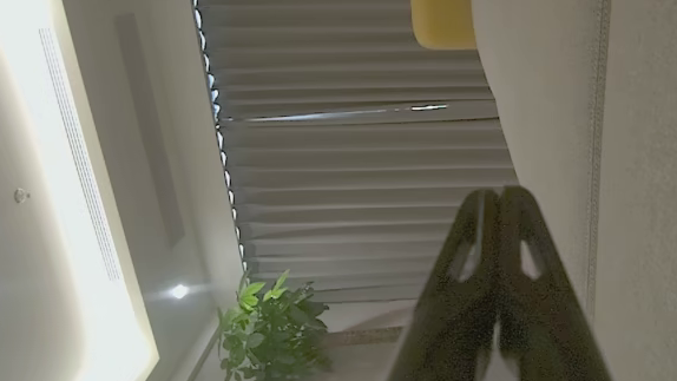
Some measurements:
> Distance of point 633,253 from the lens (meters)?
0.31 m.
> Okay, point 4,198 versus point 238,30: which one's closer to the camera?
Point 4,198.
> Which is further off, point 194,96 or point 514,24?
Point 194,96.
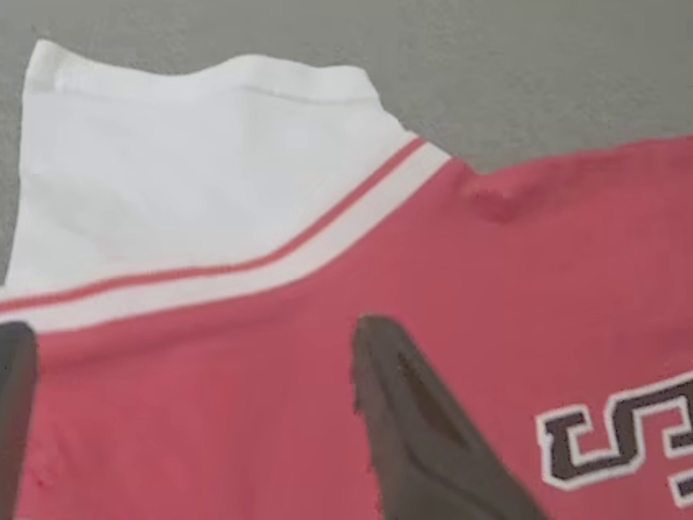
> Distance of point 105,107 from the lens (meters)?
0.27 m.
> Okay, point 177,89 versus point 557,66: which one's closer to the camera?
Point 177,89.
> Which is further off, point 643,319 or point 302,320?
Point 643,319.
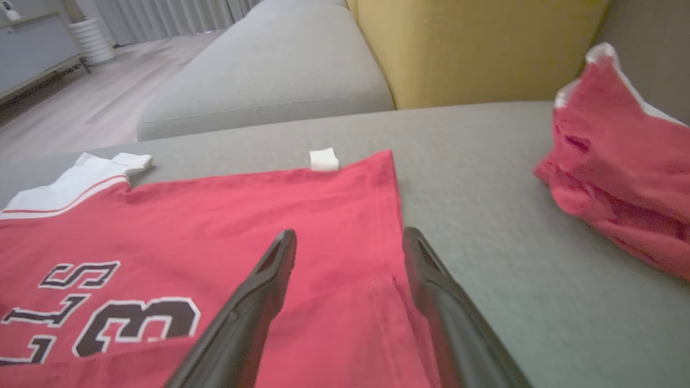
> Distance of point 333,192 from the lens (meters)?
0.23 m.
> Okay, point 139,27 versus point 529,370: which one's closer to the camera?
Point 529,370.
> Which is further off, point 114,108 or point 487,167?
Point 114,108.
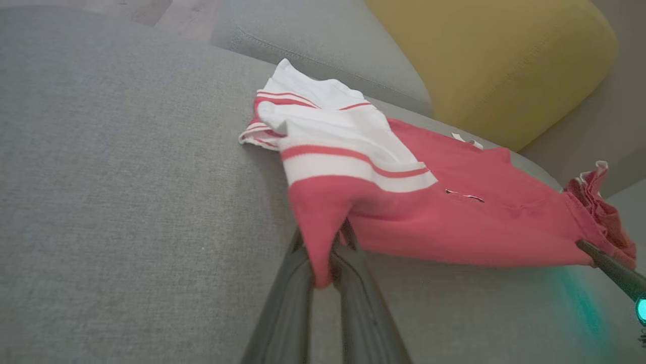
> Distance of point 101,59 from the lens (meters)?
0.22 m.
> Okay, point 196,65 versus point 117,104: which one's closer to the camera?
Point 117,104.
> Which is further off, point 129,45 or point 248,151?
Point 129,45.
